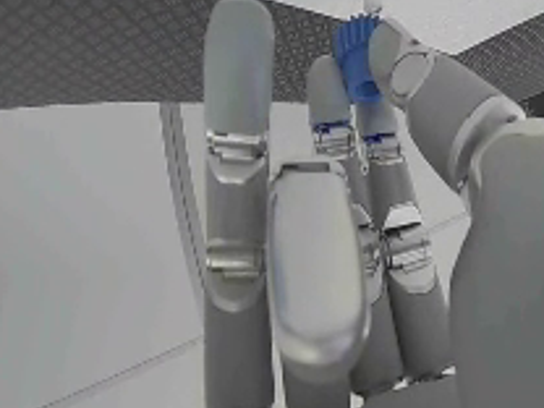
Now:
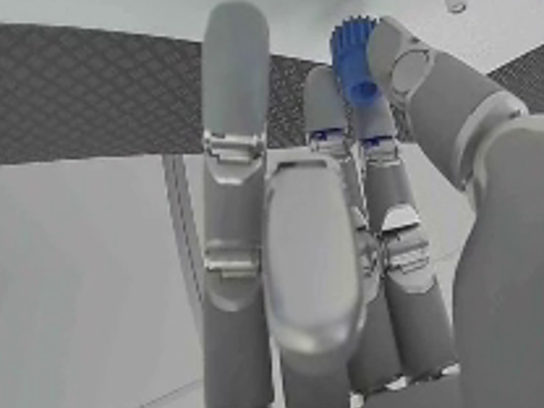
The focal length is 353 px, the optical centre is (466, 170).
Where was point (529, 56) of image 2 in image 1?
[527, 25]
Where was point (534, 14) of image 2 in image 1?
out of view
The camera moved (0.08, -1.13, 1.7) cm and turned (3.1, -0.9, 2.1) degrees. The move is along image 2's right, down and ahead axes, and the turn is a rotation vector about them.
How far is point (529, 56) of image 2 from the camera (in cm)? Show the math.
Match in image 1: (527, 25)
Lens distortion: too large to triangulate
Depth ≈ 27.6 cm
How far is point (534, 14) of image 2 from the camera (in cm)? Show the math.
Match in image 1: out of view, so can't triangulate
Depth ≈ 20.0 cm
